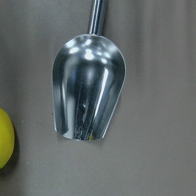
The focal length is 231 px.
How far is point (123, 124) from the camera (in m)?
0.35
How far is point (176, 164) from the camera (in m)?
0.35
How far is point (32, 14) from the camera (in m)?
0.33
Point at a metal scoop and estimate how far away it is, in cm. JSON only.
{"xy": [88, 90], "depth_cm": 31.5}
